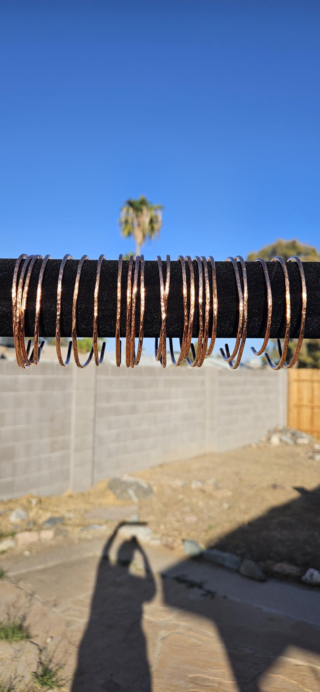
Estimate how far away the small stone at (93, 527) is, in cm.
512.1
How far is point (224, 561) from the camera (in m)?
4.43
